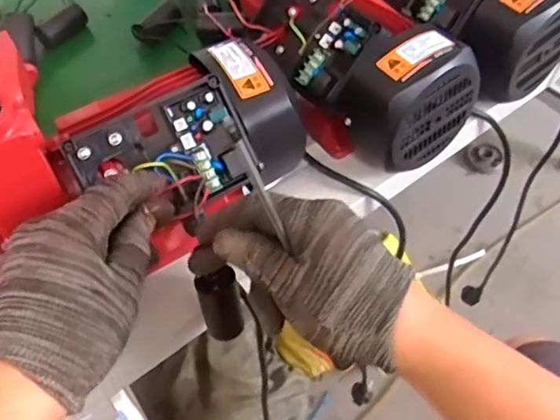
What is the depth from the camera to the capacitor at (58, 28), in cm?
68.3
